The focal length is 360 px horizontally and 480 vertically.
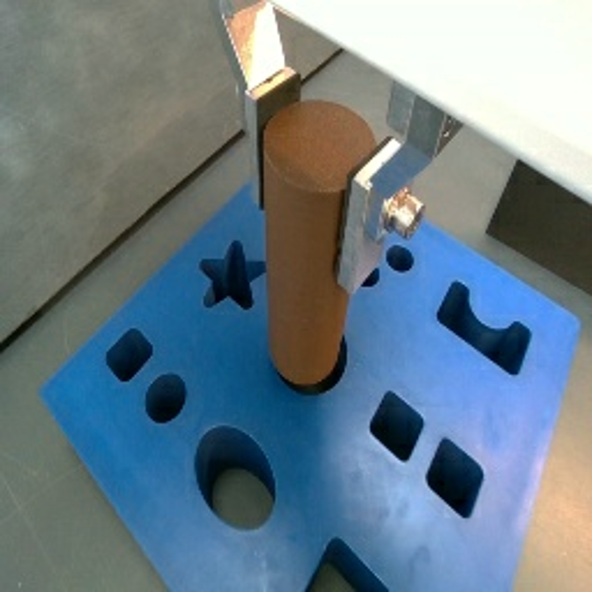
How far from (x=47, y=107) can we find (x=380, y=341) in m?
0.289

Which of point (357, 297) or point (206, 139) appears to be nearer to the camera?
point (357, 297)

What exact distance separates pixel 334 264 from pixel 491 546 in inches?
4.80

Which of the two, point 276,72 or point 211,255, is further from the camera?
point 211,255

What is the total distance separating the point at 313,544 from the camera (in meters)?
0.164

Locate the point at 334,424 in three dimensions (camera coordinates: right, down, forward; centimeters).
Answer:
(2.4, 5.0, 19.1)

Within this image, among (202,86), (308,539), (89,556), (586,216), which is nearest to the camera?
(308,539)

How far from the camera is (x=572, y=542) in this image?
0.685 ft

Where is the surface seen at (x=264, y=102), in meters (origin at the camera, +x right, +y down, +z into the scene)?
(-0.009, -0.054, 0.133)

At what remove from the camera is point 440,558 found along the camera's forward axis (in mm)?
161

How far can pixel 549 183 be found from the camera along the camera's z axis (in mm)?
276

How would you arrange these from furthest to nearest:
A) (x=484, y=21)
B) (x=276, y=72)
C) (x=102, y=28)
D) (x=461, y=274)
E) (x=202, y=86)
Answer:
1. (x=202, y=86)
2. (x=102, y=28)
3. (x=461, y=274)
4. (x=276, y=72)
5. (x=484, y=21)

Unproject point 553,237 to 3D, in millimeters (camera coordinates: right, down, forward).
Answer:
(216, -38, 292)

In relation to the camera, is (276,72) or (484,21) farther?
(276,72)

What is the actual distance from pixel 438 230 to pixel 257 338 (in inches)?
5.64

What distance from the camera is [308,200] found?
12.1 cm

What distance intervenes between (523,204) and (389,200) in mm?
244

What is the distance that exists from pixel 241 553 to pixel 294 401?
0.062 meters

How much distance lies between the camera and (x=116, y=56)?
31.6 cm

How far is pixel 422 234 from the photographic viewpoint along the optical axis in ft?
0.842

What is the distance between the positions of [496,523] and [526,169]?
0.699 feet

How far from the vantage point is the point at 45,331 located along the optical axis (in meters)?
0.279

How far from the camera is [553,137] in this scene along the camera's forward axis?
6.2 cm
